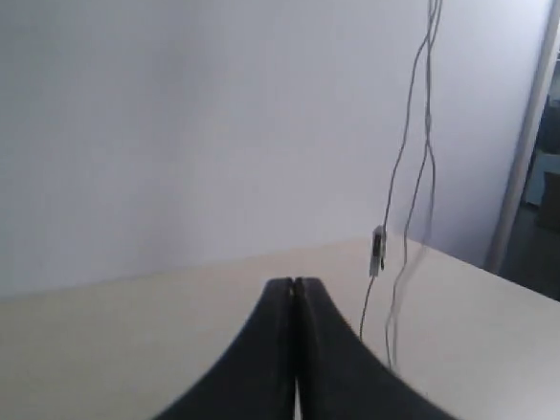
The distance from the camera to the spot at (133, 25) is 25 inches.
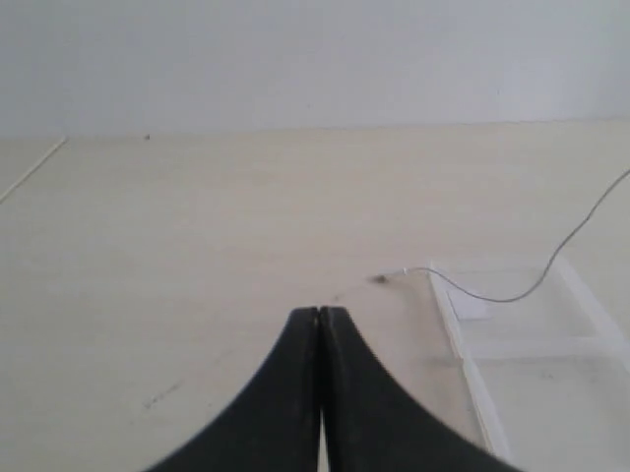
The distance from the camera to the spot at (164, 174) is 24 inches.
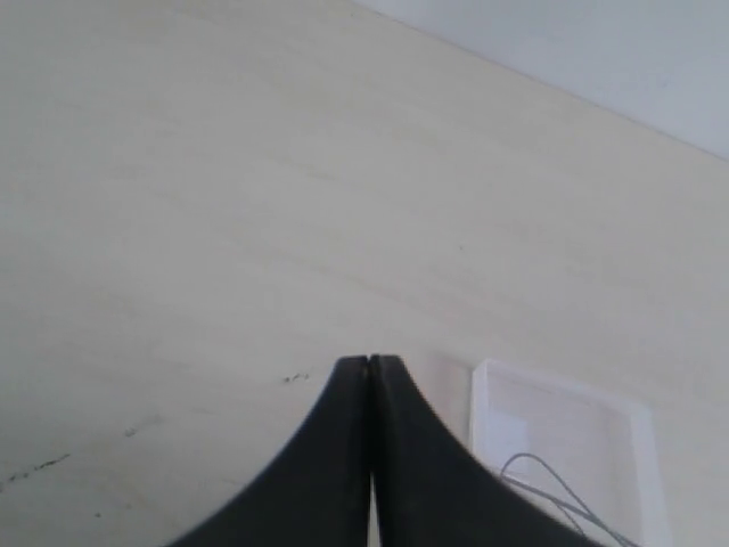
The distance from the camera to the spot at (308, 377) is 12 inches.
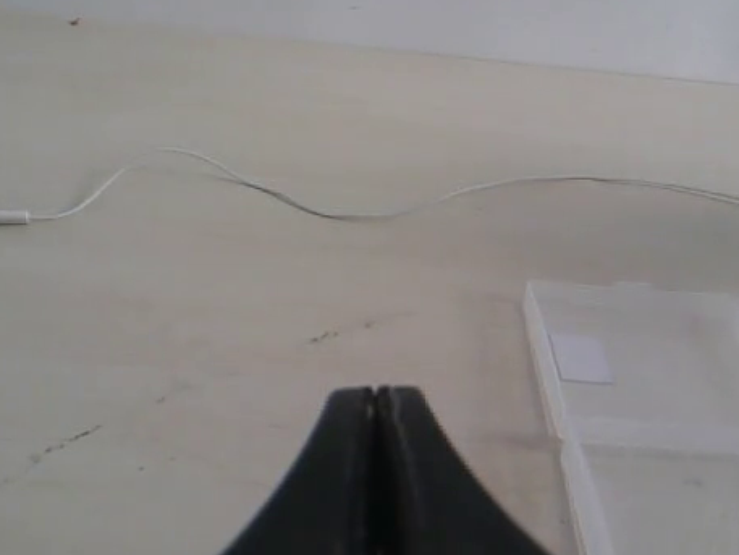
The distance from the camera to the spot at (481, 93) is 25 inches.
